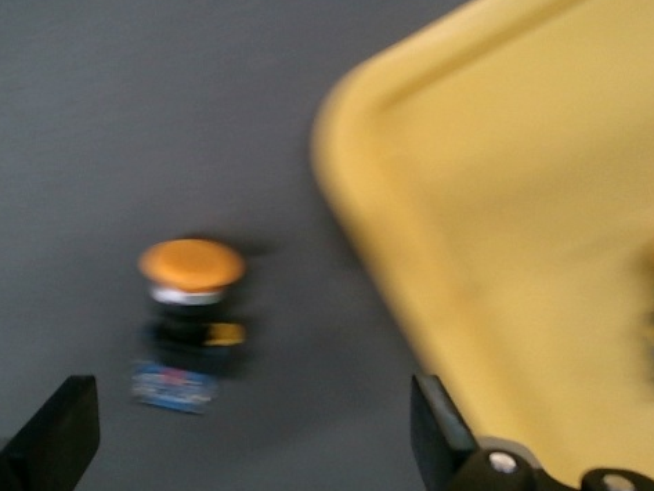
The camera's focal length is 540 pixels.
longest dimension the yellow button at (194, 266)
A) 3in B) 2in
B
